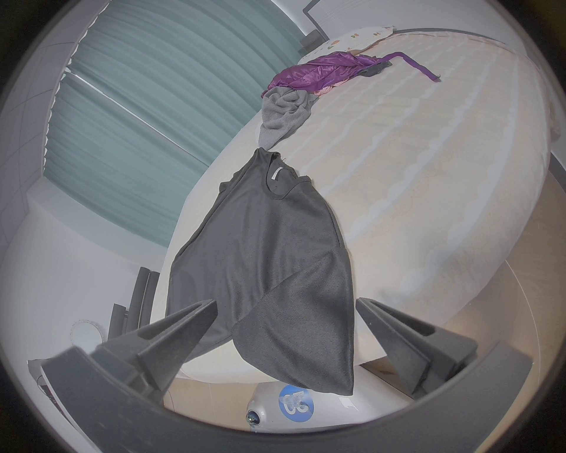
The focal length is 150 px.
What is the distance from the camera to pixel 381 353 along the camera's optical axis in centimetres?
9.1

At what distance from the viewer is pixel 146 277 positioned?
1659 millimetres

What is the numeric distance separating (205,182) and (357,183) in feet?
3.286

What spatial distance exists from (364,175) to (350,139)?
3.53 inches

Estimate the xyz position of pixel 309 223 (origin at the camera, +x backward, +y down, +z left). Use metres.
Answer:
(-0.198, -0.004, -0.035)

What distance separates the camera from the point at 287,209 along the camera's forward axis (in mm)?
240

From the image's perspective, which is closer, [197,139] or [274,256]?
[274,256]

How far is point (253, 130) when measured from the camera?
725 millimetres

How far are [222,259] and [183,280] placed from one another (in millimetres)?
235

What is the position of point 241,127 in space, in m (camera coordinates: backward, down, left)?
(-1.361, -1.000, 0.418)

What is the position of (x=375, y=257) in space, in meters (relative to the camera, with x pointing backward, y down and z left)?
(-0.130, 0.029, -0.088)

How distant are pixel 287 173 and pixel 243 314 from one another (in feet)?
0.824

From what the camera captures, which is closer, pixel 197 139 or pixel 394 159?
pixel 394 159

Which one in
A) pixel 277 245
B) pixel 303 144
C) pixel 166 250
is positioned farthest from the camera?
pixel 166 250

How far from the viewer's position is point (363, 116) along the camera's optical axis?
223 mm

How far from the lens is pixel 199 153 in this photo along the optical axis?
142.3cm

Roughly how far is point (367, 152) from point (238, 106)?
1568 mm

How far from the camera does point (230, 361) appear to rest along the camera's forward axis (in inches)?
7.11

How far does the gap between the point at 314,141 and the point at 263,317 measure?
1.053 ft

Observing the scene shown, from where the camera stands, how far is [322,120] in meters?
0.304

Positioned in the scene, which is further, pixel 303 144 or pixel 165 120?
pixel 165 120

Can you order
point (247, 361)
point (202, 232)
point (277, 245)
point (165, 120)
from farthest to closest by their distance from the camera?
point (165, 120) → point (202, 232) → point (277, 245) → point (247, 361)

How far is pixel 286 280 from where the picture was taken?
182 mm
